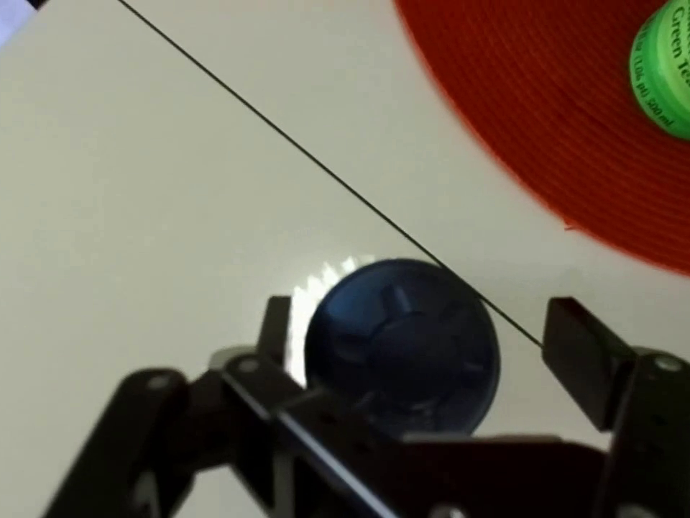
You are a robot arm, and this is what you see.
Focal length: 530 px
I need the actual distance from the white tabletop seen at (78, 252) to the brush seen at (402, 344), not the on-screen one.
Roughly 14.2 centimetres in a straight line.
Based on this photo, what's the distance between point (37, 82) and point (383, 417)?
They're about 19.7 centimetres apart.
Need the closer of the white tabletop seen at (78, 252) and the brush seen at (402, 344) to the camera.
Going with the brush.
